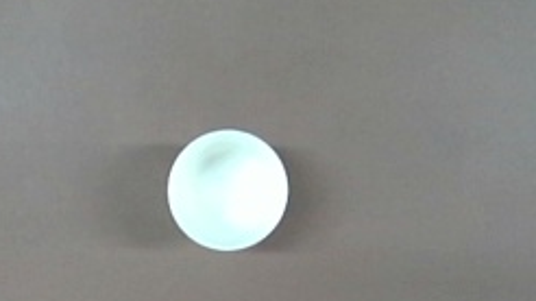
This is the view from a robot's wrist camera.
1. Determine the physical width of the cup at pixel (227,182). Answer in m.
0.078 m.
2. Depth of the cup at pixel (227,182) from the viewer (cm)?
57.9 cm.
